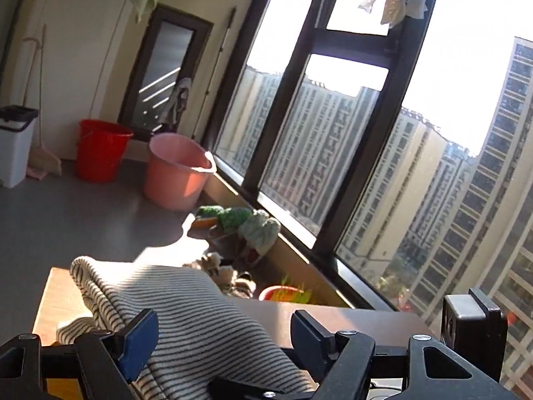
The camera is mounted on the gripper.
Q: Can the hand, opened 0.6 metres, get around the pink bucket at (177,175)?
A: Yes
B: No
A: A
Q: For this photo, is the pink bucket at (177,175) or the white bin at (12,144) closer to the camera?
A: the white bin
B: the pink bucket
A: A
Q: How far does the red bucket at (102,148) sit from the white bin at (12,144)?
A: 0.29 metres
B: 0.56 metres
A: B
